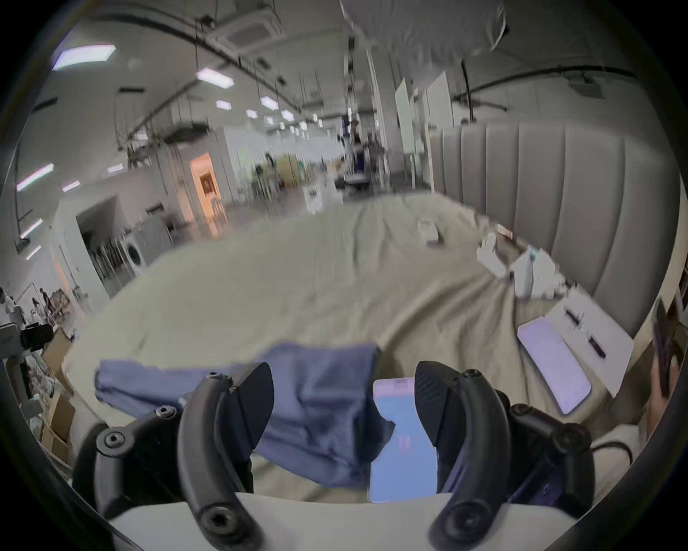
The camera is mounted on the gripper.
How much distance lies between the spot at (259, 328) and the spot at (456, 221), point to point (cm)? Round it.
approximately 66 centimetres
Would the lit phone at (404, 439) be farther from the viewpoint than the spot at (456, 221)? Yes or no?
no
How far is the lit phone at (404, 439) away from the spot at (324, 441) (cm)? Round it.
approximately 9 centimetres
